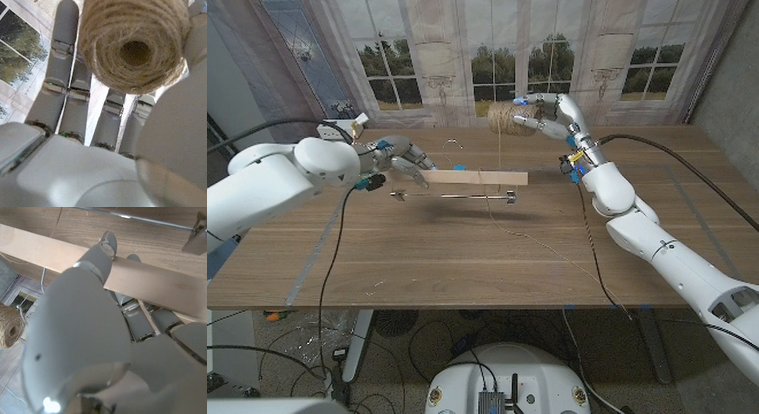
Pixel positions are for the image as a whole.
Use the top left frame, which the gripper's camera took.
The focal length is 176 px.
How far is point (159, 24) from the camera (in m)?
0.082
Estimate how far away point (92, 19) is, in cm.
8.7
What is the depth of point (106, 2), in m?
0.083
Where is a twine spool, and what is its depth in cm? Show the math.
Location: (134, 20)
Endpoints: (80, 25), (189, 25)
Apparent span = 189 − 80 = 109 px
Actual span ≈ 5.5 cm
Distance = focal length × actual span ÷ apparent span = 176 × 5.5 ÷ 109 = 8.9 cm
